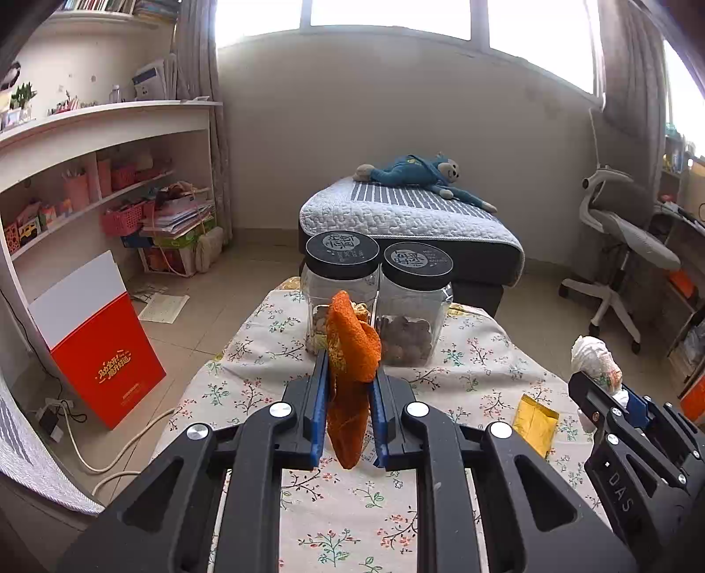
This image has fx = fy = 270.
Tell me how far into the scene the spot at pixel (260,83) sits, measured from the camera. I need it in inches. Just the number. 35.3
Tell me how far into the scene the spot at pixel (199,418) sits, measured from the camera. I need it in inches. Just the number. 11.1
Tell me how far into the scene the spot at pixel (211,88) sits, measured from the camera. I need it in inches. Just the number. 32.2
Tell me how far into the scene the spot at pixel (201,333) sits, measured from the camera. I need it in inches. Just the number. 30.8
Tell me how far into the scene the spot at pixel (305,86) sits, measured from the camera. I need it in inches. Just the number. 35.6
